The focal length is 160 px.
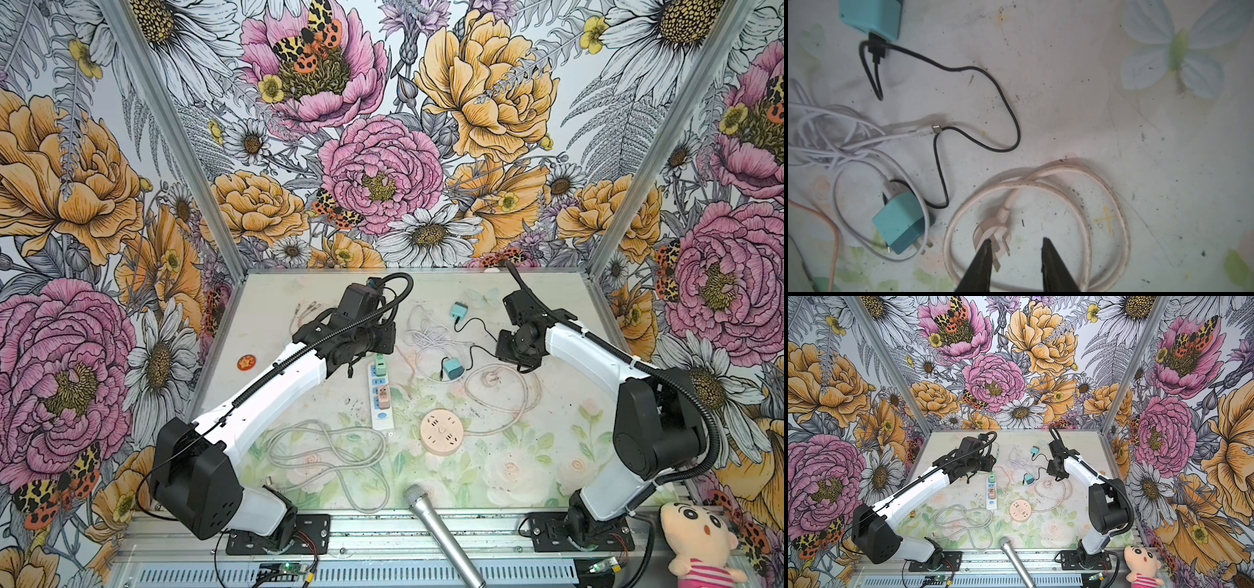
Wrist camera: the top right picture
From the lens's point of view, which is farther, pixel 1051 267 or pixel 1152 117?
pixel 1152 117

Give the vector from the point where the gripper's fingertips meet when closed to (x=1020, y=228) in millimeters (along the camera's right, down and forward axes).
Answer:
(5, 25, 83)

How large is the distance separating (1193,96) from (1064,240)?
0.174 metres

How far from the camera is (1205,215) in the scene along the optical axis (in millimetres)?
155

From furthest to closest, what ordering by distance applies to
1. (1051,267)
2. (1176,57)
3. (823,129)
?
(823,129) > (1176,57) > (1051,267)

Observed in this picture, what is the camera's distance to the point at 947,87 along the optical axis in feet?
0.550

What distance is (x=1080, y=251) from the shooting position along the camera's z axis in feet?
0.568

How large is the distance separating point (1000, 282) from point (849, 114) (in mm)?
236

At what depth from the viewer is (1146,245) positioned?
0.540ft

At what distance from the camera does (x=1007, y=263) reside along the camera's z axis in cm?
18.4

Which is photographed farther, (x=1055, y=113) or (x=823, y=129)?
(x=823, y=129)

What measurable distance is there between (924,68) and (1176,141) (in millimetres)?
253

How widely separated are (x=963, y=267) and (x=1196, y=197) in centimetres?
25.1

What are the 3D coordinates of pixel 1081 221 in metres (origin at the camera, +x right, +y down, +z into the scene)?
(0.062, 0.060, 0.157)

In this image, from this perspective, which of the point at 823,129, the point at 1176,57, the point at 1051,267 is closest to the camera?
the point at 1051,267

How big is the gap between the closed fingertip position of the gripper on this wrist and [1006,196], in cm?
8.1

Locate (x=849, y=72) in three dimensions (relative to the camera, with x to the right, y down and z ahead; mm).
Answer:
(-181, -83, 177)

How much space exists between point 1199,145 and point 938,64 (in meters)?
0.258

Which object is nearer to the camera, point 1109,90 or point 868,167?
point 1109,90

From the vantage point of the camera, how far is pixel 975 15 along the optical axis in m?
0.156

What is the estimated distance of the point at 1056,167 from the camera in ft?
0.520

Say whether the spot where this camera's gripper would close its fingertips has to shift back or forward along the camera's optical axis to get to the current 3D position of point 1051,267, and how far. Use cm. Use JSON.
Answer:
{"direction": "back", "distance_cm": 2.4}

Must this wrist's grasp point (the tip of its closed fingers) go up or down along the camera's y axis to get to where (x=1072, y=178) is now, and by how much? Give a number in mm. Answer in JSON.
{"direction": "up", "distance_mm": 27}

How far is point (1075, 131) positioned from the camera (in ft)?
0.522

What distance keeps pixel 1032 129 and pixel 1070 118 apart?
0.124 ft

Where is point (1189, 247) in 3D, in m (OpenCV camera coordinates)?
(0.171, 0.085, 0.160)

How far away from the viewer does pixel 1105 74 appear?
0.150 m
